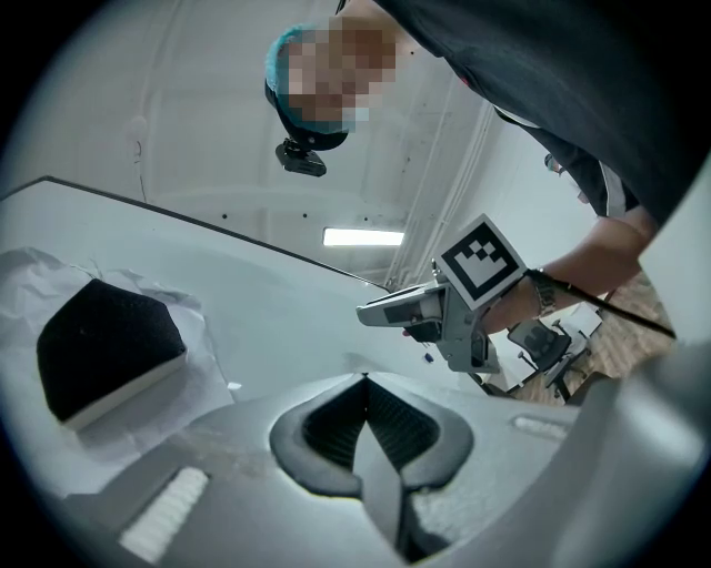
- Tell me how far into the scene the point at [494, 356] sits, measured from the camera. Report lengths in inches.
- around 6.4 inches
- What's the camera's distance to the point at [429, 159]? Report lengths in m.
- around 2.162 meters
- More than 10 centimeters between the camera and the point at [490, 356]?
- yes
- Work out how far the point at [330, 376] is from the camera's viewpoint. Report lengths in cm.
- around 19.2 centimeters
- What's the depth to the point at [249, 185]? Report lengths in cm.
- around 166.5 centimeters
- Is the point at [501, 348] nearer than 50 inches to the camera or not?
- no
